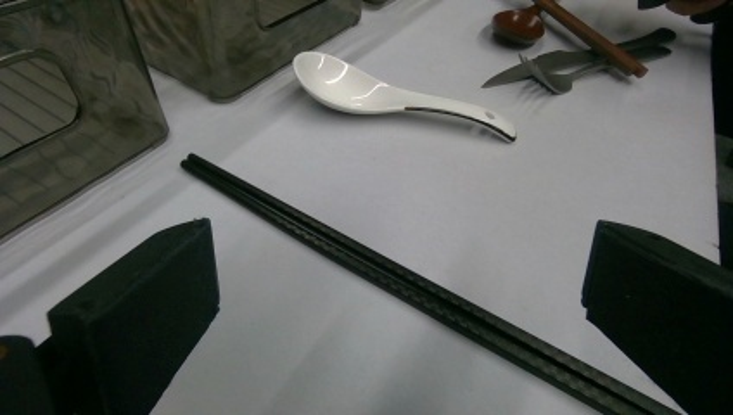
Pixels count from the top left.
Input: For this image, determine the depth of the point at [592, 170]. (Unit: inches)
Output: Close to 8.5in.
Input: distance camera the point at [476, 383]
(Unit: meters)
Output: Its depth is about 0.136m.
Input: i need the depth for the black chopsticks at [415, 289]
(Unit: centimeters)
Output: It's about 15.4cm away.
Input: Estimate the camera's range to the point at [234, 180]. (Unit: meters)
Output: About 0.178m from the camera.
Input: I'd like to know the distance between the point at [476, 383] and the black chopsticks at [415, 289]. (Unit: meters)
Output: Best guess: 0.040m.
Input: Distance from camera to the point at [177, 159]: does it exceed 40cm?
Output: No.
